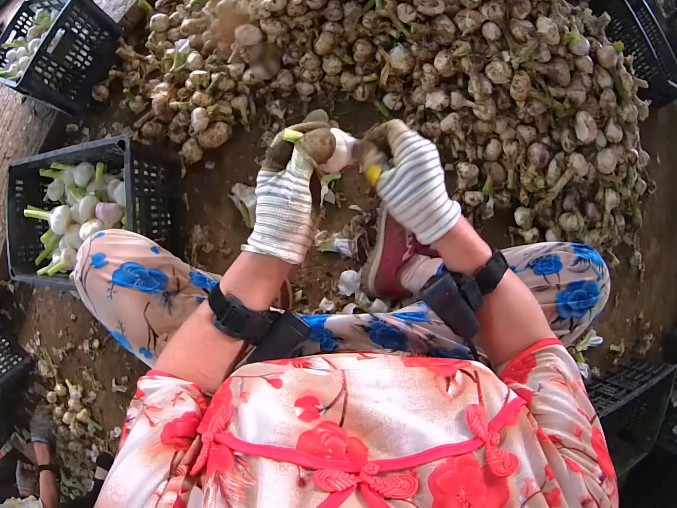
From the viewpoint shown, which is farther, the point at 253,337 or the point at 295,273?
the point at 295,273

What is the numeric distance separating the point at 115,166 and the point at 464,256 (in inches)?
28.81

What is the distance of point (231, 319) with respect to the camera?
0.28m

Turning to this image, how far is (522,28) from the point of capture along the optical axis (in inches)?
15.77

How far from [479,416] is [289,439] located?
13.6 centimetres

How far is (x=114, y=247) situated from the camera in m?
0.31

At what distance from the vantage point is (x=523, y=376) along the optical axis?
25.9cm

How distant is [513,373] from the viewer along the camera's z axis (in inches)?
10.69

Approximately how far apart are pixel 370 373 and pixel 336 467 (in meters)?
0.08

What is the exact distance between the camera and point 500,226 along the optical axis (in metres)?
0.66

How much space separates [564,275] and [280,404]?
38.3 centimetres

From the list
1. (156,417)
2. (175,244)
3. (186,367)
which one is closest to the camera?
(156,417)

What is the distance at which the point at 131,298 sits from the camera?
12.10 inches

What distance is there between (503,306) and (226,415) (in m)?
0.27

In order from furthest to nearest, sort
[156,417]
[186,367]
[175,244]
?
[175,244], [186,367], [156,417]

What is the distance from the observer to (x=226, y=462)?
167mm

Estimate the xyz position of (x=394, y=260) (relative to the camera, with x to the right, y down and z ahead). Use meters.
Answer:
(0.105, 0.014, 0.592)

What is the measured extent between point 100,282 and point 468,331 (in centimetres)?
40.8

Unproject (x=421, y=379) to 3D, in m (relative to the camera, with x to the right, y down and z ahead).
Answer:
(0.070, 0.101, 0.236)

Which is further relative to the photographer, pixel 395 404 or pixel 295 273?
pixel 295 273

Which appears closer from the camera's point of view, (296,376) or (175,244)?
(296,376)

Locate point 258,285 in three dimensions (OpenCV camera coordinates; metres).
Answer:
(-0.075, 0.030, 0.291)

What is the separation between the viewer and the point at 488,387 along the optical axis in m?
0.23
